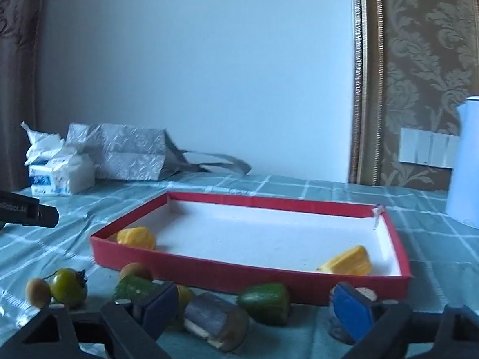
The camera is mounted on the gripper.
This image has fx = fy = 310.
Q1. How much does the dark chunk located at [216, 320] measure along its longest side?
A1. 1.8 inches.

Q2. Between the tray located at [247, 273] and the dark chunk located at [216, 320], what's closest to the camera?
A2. The dark chunk.

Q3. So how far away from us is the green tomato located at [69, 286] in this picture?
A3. 8.6 inches.

